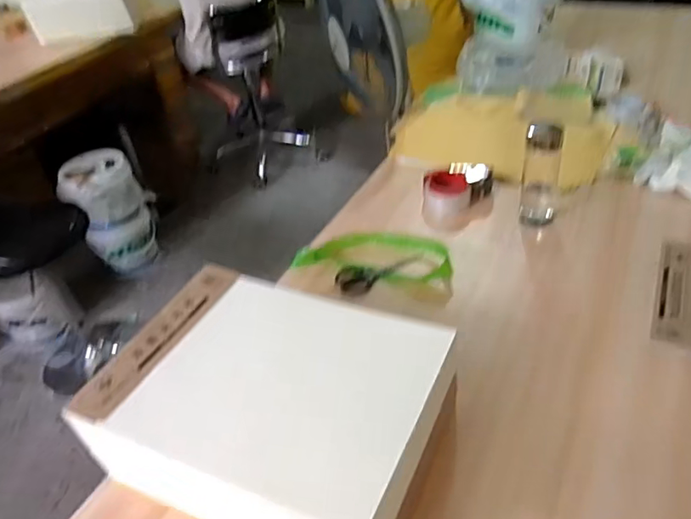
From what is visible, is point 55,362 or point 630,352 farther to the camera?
point 55,362

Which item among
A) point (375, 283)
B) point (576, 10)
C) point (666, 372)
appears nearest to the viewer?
point (666, 372)

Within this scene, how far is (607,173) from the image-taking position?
3.629 feet

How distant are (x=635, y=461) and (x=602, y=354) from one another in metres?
0.16

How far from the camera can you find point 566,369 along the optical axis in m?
0.77

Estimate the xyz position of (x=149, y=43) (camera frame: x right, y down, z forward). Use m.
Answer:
(-0.797, -0.878, 2.317)

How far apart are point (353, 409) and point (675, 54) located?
4.625 ft

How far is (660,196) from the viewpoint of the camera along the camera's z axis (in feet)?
3.37

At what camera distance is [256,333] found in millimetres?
677

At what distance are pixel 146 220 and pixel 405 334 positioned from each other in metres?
1.81

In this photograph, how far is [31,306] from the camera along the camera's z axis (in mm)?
1954

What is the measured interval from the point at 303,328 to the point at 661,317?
0.54m

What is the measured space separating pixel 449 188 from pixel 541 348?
39.3 centimetres

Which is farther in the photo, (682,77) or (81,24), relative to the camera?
(81,24)

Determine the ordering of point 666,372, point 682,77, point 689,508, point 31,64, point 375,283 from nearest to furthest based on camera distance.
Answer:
1. point 689,508
2. point 666,372
3. point 375,283
4. point 682,77
5. point 31,64

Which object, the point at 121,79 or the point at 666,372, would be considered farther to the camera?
the point at 121,79

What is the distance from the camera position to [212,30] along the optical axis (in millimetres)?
2343

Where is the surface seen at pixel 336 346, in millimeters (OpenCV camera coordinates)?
(-11, 105, 666)

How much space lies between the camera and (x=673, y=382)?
720mm

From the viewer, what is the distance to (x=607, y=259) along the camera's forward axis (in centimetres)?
92.4

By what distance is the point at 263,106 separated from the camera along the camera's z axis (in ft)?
8.90

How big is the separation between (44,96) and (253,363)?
5.644 ft

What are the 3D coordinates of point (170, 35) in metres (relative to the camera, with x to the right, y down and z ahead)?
(-0.740, -0.950, 2.407)
